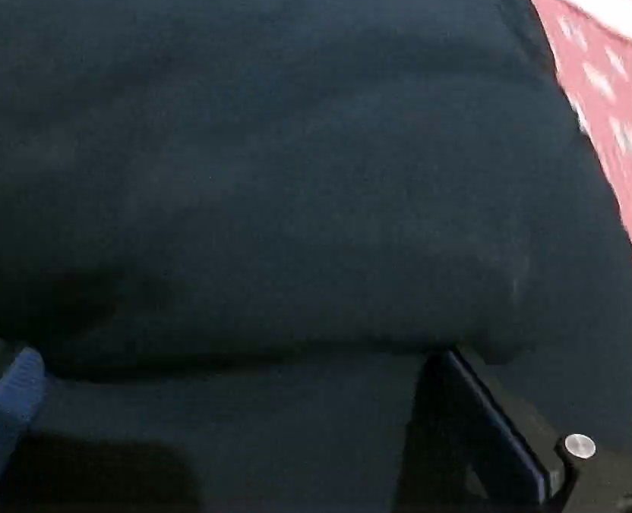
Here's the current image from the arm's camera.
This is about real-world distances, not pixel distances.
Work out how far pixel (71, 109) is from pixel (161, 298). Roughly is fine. About 52 millimeters.
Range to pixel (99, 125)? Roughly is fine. About 98 millimeters.
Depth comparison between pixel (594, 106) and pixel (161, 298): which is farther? Pixel (594, 106).
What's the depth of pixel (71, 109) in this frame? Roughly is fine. About 97 millimeters.
